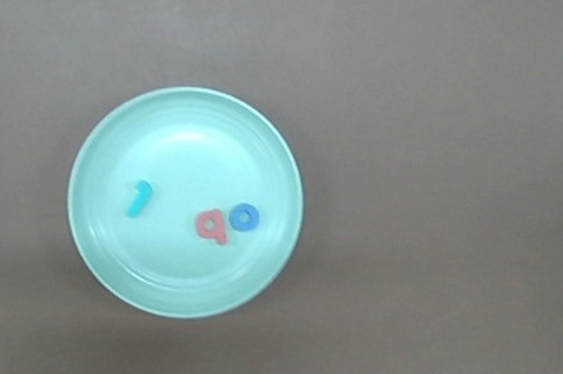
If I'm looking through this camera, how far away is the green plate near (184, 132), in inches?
Somewhere near 22.2 inches.
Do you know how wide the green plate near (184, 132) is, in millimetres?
About 200 millimetres across.
